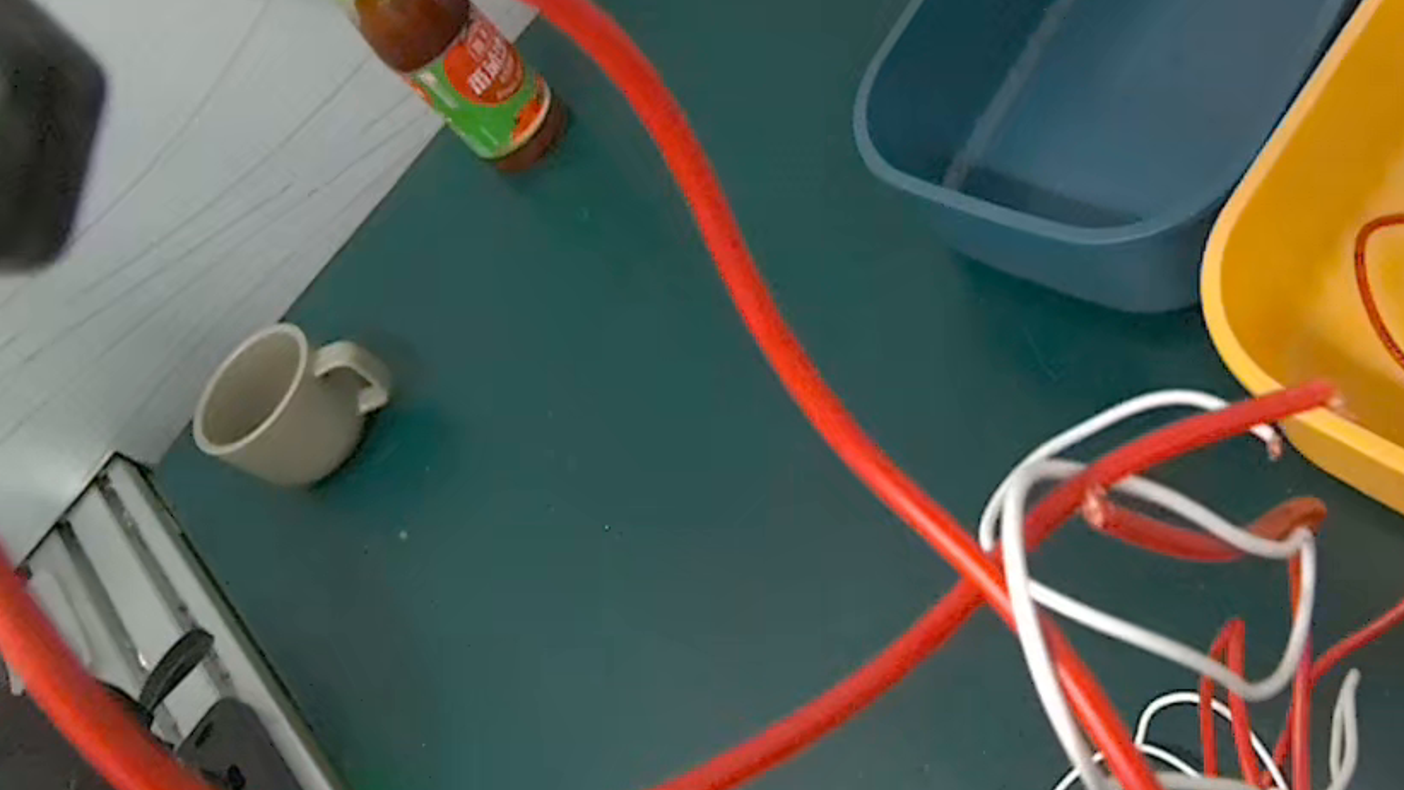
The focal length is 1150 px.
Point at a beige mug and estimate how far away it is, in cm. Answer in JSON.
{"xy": [279, 414], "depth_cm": 53.5}
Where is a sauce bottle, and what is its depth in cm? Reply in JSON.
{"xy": [428, 29], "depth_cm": 56.6}
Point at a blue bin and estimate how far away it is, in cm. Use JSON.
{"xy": [1134, 0], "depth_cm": 51.2}
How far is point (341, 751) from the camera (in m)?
0.48
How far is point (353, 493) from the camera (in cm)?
56.2
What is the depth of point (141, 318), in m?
0.65
